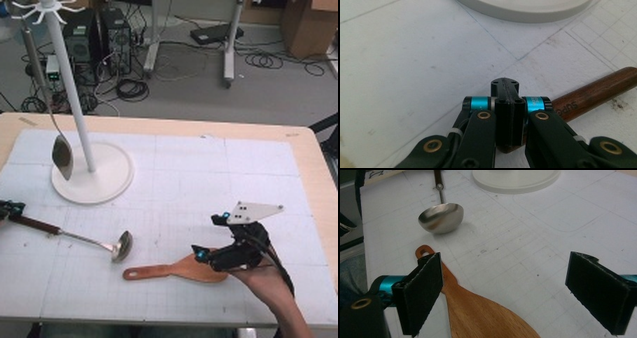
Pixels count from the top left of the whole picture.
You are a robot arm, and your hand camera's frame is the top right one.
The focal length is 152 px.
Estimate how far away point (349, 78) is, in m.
0.116
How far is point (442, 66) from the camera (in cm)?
12.6
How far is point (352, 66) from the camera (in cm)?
12.0
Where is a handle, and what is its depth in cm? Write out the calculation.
Pixel: (596, 89)
Edge pixels: (592, 83), (602, 103)
Size in the image = √((602 - 592)² + (103 - 83)²) = 22 px
Real size ≈ 1.7 cm
Distance = focal length · real size / size in the image = 152 · 1.7 / 22 = 11.7 cm
